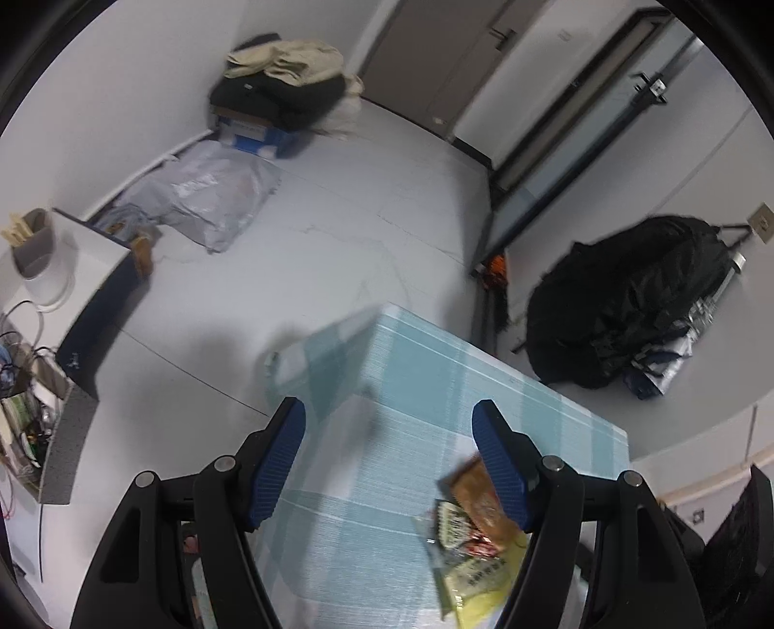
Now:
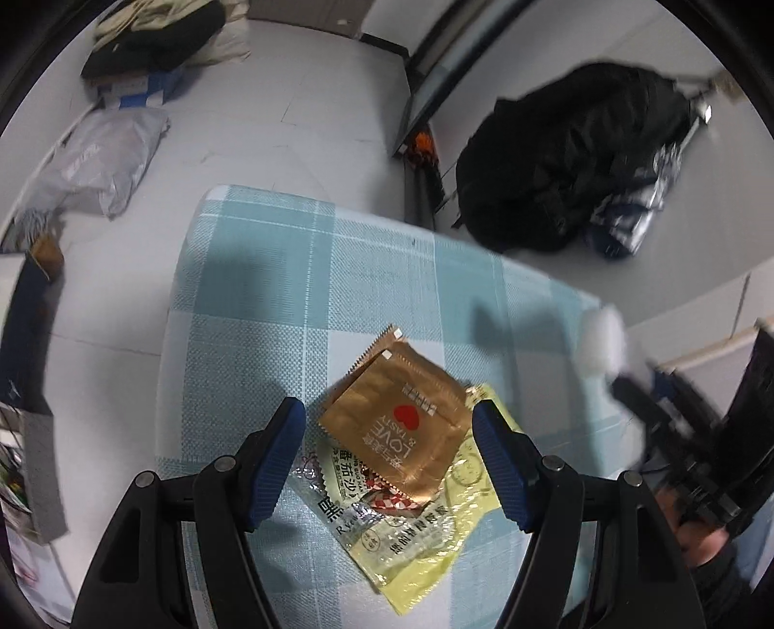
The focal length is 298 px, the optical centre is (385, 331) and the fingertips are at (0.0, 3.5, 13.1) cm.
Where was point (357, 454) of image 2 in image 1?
[470, 515]
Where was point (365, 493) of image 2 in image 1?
[464, 541]
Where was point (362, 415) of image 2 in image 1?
[474, 491]
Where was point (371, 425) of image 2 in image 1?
[479, 497]
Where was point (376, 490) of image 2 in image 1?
[473, 540]
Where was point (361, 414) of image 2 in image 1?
[474, 490]
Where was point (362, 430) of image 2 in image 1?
[474, 500]
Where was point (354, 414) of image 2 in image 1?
[470, 489]
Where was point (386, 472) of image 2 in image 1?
[484, 528]
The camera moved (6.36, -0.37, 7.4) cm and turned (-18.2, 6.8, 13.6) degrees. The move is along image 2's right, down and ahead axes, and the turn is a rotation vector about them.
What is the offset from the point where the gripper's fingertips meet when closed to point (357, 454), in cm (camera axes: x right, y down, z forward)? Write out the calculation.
Same point in image 1: (470, 515)
Lens distortion: too large to triangulate
Depth ~ 11.7 cm
Right of the camera ~ -1.1 cm
Down from the camera ~ 5.2 cm
From the fingertips = (right, down, depth) - fingertips = (-1.1, 5.2, 11.7) - (0.0, 3.5, 13.1) = (-1.1, 1.7, -1.4) cm
Between the fingers? maybe
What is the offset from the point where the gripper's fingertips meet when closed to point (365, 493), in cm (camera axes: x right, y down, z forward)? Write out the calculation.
Same point in image 1: (464, 541)
Lens distortion: too large to triangulate
Depth ~ 11.8 cm
Right of the camera ~ -0.9 cm
Down from the camera ~ 7.2 cm
From the fingertips = (right, down, depth) - fingertips = (-0.9, 7.2, 11.8) - (0.0, 3.5, 13.1) = (-0.9, 3.7, -1.3) cm
Between the fingers? no
